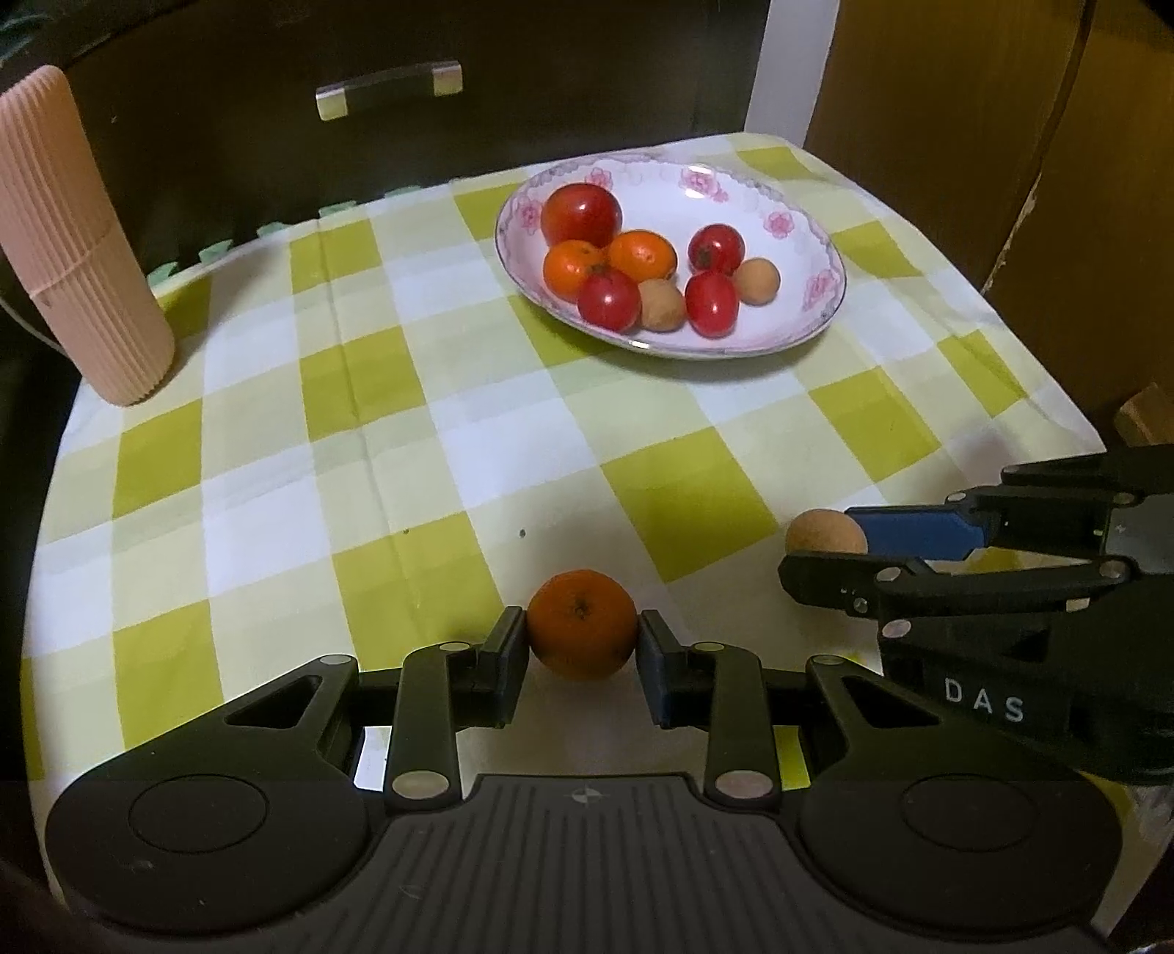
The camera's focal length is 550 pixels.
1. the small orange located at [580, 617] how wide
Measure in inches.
1.1
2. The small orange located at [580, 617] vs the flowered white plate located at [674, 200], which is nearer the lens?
small orange
